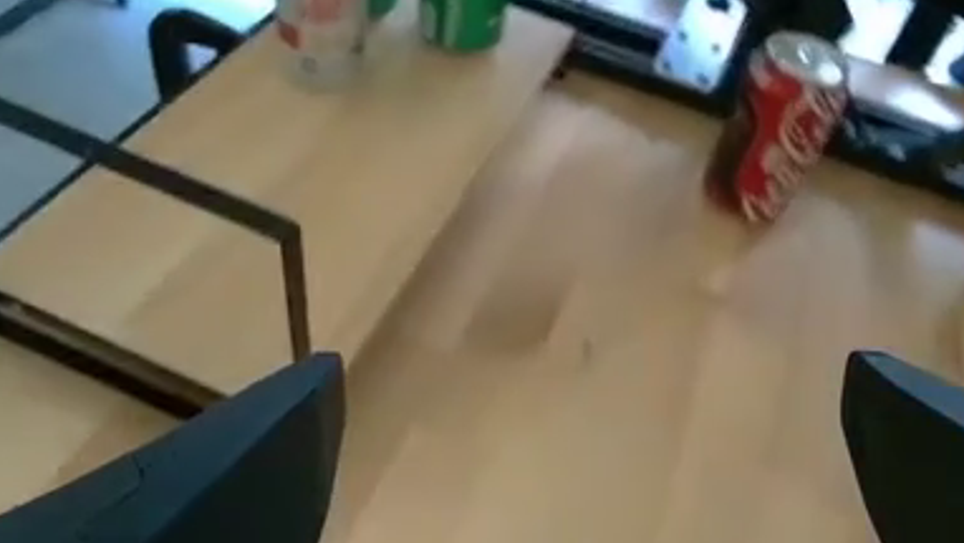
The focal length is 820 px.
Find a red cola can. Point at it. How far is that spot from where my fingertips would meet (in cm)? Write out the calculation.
Where the fingertips would meet: pixel (585, 386), depth ≈ 11.0 cm
Red cola can: pixel (781, 130), depth ≈ 52.4 cm
Ahead = object depth - fingertip depth = 52.4 - 11.0 = 41.4 cm
Right of the fingertips ≈ 16.4 cm
Down from the fingertips ≈ -9.2 cm
Total distance = √(ahead² + right² + down²) = √(41.4² + 16.4² + (-9.2)²) = 45.5 cm
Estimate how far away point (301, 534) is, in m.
0.091
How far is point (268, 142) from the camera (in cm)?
50.7
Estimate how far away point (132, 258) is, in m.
0.430
